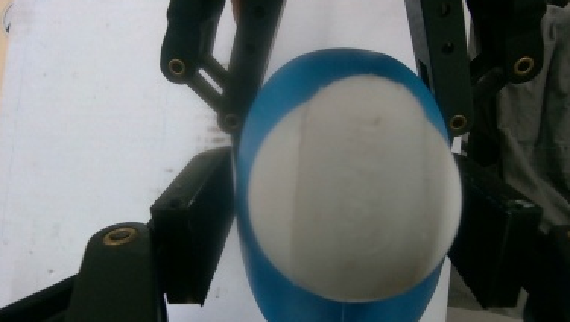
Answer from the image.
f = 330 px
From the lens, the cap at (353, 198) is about 47 millimetres away.
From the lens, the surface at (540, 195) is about 367 millimetres away.
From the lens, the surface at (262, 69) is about 82 millimetres away.
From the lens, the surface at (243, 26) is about 77 millimetres away.
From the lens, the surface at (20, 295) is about 368 millimetres away.
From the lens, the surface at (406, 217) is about 48 millimetres away.
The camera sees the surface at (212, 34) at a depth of 85 millimetres.
